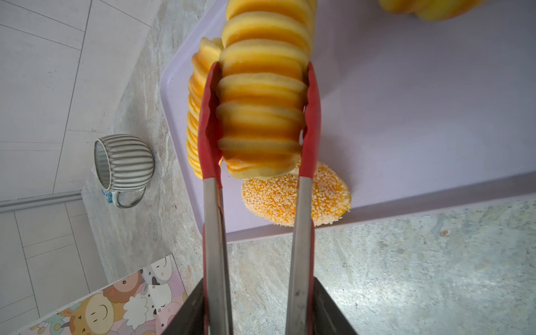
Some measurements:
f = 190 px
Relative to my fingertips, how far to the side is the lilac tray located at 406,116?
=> right 4.6 inches
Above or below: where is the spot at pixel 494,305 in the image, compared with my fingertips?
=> below
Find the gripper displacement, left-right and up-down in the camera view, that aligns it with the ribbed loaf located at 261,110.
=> right 0.1 inches, up 2.9 inches
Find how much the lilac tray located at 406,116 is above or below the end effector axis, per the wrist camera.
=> up 2.5 inches
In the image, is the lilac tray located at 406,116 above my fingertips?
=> yes
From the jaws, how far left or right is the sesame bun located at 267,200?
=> right 0.4 inches
